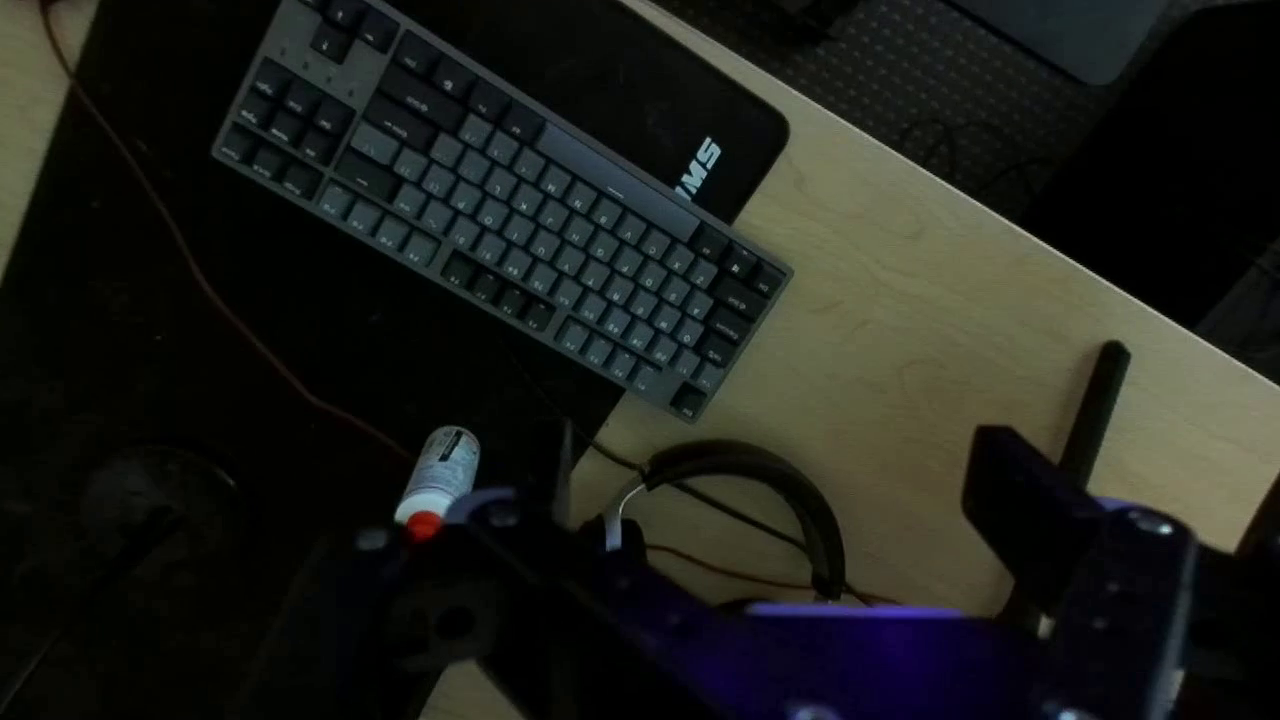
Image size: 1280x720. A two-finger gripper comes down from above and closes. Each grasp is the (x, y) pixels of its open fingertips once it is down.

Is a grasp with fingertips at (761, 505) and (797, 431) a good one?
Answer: Yes

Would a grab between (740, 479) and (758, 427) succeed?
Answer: Yes

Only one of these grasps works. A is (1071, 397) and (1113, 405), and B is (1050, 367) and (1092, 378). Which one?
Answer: A

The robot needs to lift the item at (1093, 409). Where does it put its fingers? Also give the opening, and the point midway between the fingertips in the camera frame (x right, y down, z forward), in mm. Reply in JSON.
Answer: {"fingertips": [[1055, 405], [1121, 415]], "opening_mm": 58, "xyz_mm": [353, 36, 577]}

